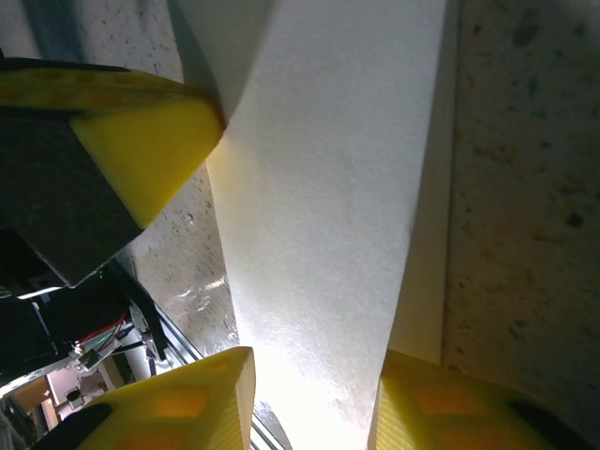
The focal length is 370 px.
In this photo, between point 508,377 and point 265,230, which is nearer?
point 508,377

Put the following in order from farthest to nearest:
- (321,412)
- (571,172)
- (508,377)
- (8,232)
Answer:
(321,412)
(8,232)
(508,377)
(571,172)

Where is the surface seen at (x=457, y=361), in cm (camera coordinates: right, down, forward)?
(3.5, 2.9, 8.0)

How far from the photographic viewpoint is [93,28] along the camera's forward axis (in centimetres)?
17.8

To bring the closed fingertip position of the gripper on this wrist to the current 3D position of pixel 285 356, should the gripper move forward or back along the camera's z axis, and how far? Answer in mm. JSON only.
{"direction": "forward", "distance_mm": 57}

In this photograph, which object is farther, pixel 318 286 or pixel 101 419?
pixel 318 286

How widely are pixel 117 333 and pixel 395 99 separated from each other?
0.419 meters

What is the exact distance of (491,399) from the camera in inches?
2.50

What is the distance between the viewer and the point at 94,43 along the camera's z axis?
0.185 m

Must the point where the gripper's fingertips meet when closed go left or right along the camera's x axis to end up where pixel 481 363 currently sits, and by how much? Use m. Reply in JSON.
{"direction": "right", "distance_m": 0.036}

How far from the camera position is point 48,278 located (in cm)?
12.2

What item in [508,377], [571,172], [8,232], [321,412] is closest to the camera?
[571,172]

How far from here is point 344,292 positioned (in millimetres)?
103

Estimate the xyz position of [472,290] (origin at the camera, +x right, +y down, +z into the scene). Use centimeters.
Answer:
(3.3, 1.2, 7.1)

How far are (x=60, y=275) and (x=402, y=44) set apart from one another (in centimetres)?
10.9

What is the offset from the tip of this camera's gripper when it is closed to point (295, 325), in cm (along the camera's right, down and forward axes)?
(-0.3, 0.1, 4.0)

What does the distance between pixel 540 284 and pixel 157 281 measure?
10.48 inches

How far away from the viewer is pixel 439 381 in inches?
2.81

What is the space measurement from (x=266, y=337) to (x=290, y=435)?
6.3 cm

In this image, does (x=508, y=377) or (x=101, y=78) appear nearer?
(x=508, y=377)

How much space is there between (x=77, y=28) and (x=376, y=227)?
0.210m

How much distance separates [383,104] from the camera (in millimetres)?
70

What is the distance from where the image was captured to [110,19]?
15.7 centimetres

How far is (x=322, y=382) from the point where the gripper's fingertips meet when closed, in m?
0.046

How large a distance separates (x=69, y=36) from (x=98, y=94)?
0.518 ft

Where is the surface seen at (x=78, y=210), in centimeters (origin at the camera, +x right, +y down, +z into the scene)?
(-5.9, -0.5, 9.7)

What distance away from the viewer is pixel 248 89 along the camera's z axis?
0.101m
